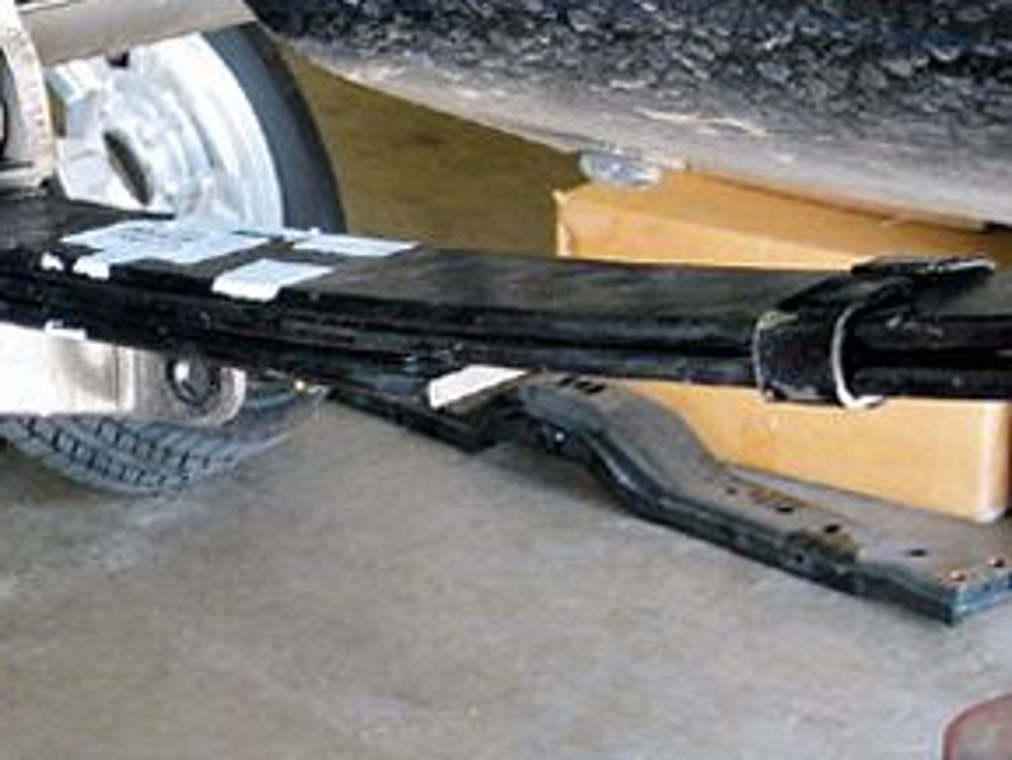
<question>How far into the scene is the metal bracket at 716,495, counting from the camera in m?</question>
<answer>2.77 meters</answer>
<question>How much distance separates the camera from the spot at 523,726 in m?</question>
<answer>2.46 meters</answer>
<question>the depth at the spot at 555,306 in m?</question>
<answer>1.11 meters</answer>
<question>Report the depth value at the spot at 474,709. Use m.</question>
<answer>2.49 meters</answer>
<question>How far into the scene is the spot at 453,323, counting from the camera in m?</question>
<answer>1.12 meters</answer>
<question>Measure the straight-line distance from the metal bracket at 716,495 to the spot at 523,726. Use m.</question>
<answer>0.37 meters</answer>
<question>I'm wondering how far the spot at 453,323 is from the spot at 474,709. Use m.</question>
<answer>1.39 meters</answer>
